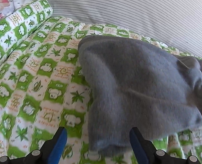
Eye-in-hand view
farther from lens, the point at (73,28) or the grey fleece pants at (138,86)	point at (73,28)
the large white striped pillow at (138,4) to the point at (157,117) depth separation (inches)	7.8
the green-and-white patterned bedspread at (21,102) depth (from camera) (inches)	6.8
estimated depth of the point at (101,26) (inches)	13.0
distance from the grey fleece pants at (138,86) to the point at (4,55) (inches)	11.2
